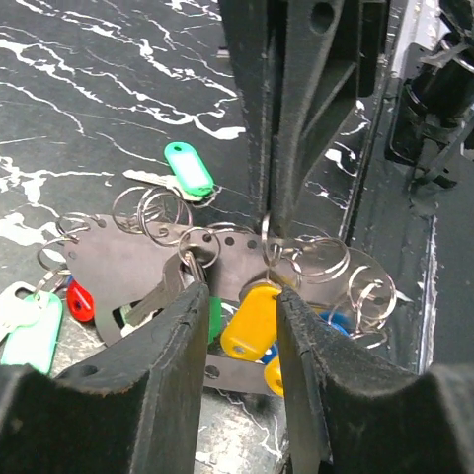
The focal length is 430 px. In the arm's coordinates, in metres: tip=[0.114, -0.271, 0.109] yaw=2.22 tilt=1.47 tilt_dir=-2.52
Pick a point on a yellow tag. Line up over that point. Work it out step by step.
Yellow tag: pixel (248, 336)
Going straight down, the gripper lands at: (189, 371)
Offset right in the image ≈ 0.016 m
Offset up in the image ≈ 0.001 m
Image right, in the arm's axes = (cos(yaw), sin(yaw)) = (cos(2.22), sin(2.22)) = (-0.605, 0.797)
Image up, in the arm's axes = (-sin(yaw), cos(yaw)) = (-0.797, -0.605)
Move = offset right × image right + offset up × image up = 0.016 × (-0.605, 0.797) + 0.001 × (-0.797, -0.605) = (-0.010, 0.012) m
New position = tip + move = (0.114, -0.271) + (-0.010, 0.012) = (0.104, -0.259) m
Length of the move = √((-0.010)² + 0.012²) = 0.016 m
Lined up before moving (within 0.02 m)? 0.016 < 0.02, so yes
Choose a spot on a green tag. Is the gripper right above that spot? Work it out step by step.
Green tag: pixel (184, 160)
Going straight down, the gripper lands at: (189, 371)
Offset right in the image ≈ -0.016 m
Offset up in the image ≈ 0.143 m
Image right, in the arm's axes = (cos(yaw), sin(yaw)) = (cos(2.22), sin(2.22)) = (-0.605, 0.797)
Image up, in the arm's axes = (-sin(yaw), cos(yaw)) = (-0.797, -0.605)
Move = offset right × image right + offset up × image up = -0.016 × (-0.605, 0.797) + 0.143 × (-0.797, -0.605) = (-0.104, -0.099) m
New position = tip + move = (0.114, -0.271) + (-0.104, -0.099) = (0.010, -0.370) m
Length of the move = √((-0.104)² + (-0.099)²) = 0.144 m
Lined up (within 0.02 m)? 0.144 ≥ 0.02, so no
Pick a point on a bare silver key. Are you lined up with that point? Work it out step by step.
Bare silver key: pixel (161, 180)
Going straight down, the gripper lands at: (189, 371)
Offset right in the image ≈ -0.029 m
Offset up in the image ≈ 0.124 m
Image right, in the arm's axes = (cos(yaw), sin(yaw)) = (cos(2.22), sin(2.22)) = (-0.605, 0.797)
Image up, in the arm's axes = (-sin(yaw), cos(yaw)) = (-0.797, -0.605)
Move = offset right × image right + offset up × image up = -0.029 × (-0.605, 0.797) + 0.124 × (-0.797, -0.605) = (-0.081, -0.098) m
New position = tip + move = (0.114, -0.271) + (-0.081, -0.098) = (0.033, -0.369) m
Length of the move = √((-0.081)² + (-0.098)²) = 0.127 m
Lined up (within 0.02 m)? 0.127 ≥ 0.02, so no
